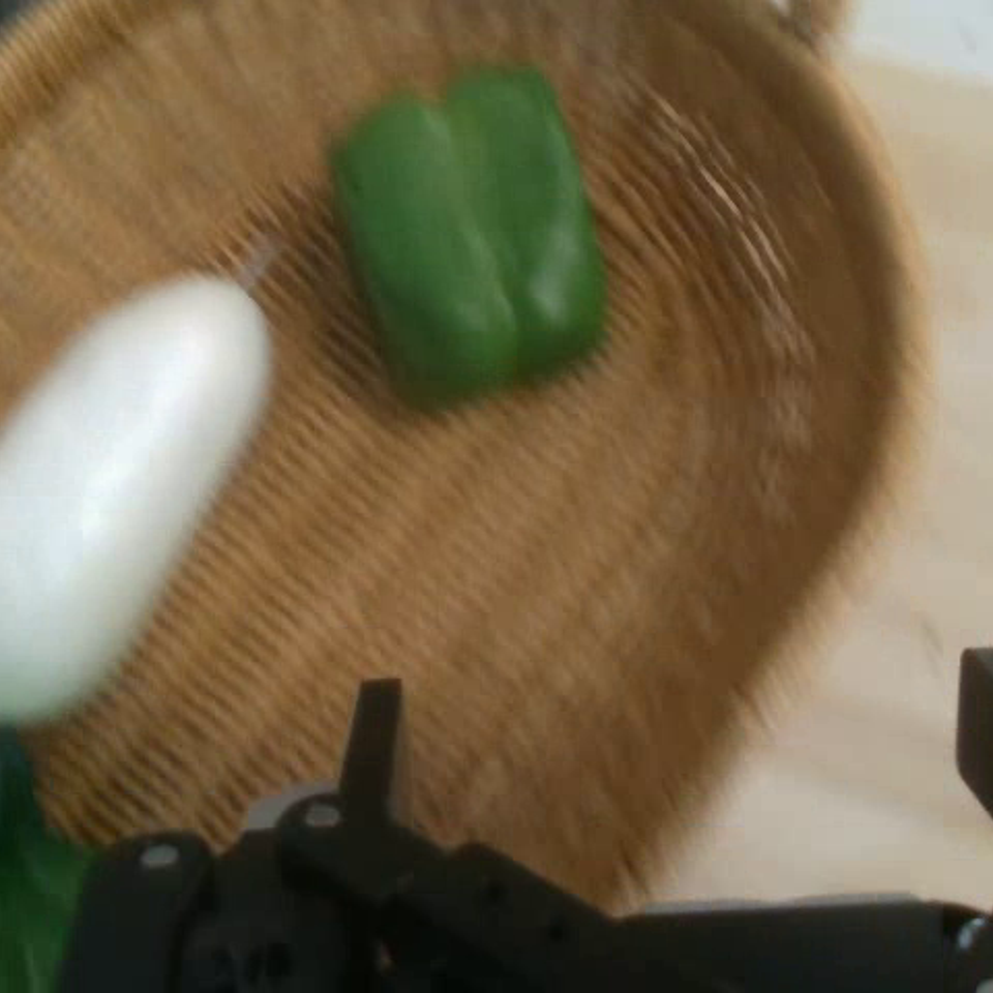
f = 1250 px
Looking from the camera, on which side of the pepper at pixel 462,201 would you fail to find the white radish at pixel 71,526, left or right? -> Right.
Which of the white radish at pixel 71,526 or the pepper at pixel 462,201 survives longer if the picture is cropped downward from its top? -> The white radish.
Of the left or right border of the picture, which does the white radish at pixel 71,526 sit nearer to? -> Left.
